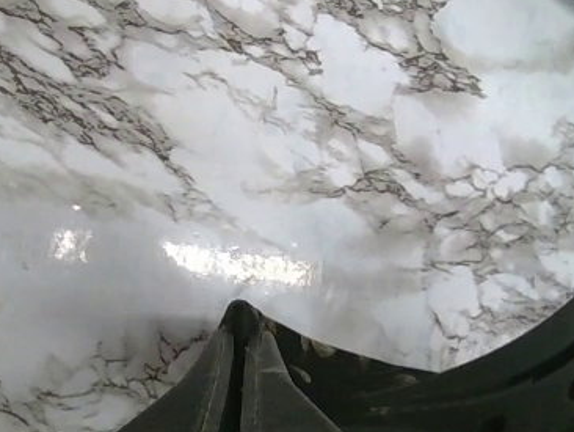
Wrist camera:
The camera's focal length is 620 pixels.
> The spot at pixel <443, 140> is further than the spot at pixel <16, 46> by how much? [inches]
5.1
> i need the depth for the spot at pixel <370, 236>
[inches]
12.0
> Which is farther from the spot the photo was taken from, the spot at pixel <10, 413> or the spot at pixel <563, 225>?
spot at pixel <563, 225>
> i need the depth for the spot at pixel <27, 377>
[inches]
8.0
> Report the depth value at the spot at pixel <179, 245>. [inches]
9.6
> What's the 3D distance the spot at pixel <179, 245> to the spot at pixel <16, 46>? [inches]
3.6
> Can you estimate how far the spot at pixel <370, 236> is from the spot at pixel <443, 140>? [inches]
3.0
